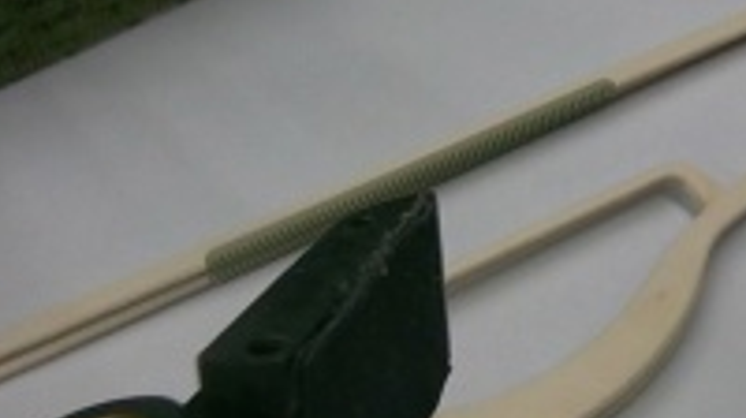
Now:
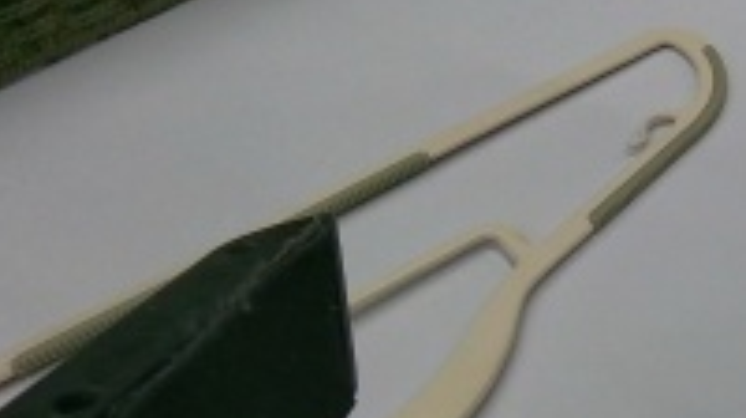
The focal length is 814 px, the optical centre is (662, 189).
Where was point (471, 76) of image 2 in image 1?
[647, 9]
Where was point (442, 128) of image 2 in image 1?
[617, 62]
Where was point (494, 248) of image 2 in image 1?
[671, 194]
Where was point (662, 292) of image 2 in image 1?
out of view
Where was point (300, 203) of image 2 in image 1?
[478, 124]
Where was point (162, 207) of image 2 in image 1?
[341, 125]
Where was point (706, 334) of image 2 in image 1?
out of view
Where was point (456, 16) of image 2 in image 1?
out of view
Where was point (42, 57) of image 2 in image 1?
out of view
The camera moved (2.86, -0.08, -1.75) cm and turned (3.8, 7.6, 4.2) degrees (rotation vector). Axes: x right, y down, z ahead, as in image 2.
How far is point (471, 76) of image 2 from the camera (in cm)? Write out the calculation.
Match in image 1: (647, 9)
Lens distortion: small
Without the rotation = (647, 9) rotated by (-3.8, -7.6, -4.2) degrees = (528, 69)
Shift in x = 528 - 471 = 57 px
Pixels from centre = 528 - 662 = -134 px
Depth = (focal length * move right - pixels from centre * move ahead) / shift = (814 * 2.86 - (-134) * (-1.75)) / 57 = (2328.04 - 234.5) / 57 = 2093.54 / 57 = 36.7 cm
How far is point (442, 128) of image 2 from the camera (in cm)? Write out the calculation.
Match in image 1: (617, 62)
Lens distortion: small
Without the rotation = (617, 62) rotated by (-3.8, -7.6, -4.2) degrees = (501, 123)
Shift in x = 501 - 442 = 59 px
Pixels from centre = 501 - 662 = -161 px
Depth = (focal length * move right - pixels from centre * move ahead) / shift = (814 * 2.86 - (-161) * (-1.75)) / 59 = (2328.04 - 281.75) / 59 = 2046.29 / 59 = 34.7 cm
